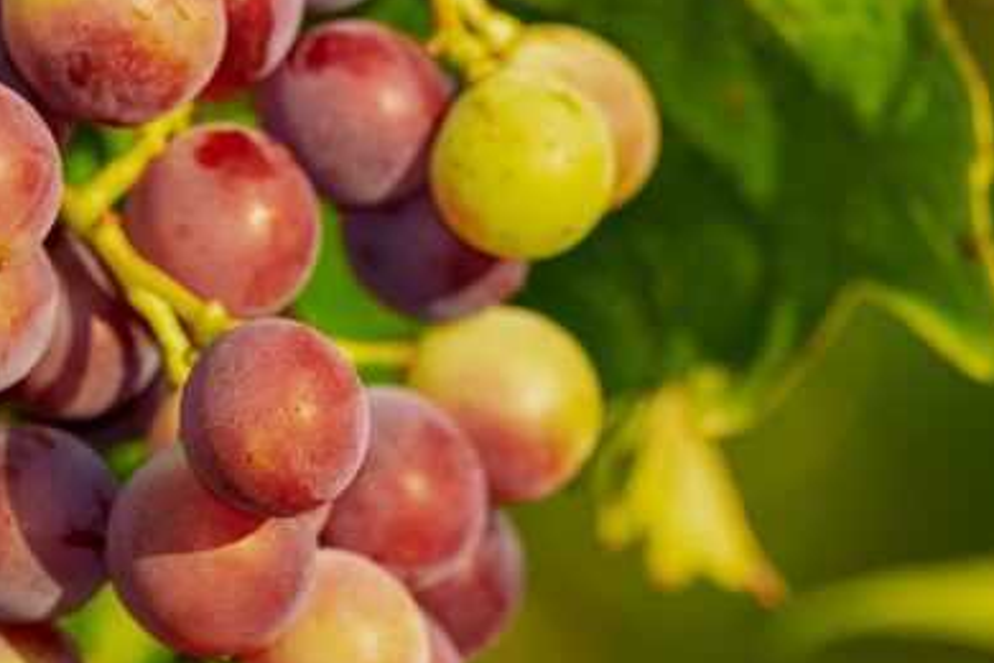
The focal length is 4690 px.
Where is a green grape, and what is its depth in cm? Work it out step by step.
Position in the image: (516, 399)
Endpoints: (454, 322), (574, 475)
Span in pixels = √((574 − 454)² + (475 − 322)²) = 194 px
True span ≈ 1.6 cm
Depth = focal length × true span / span in pixels = 4690 × 1.6 / 194 = 38.7 cm
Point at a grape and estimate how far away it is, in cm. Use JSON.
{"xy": [115, 16], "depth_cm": 34.2}
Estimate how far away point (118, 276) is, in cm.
36.1
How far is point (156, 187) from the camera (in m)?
0.367
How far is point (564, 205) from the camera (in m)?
0.380
